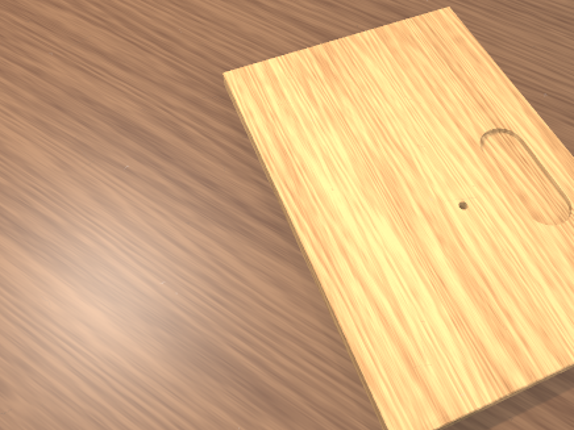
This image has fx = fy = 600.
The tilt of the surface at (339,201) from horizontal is 0°.
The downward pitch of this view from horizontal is 60°.
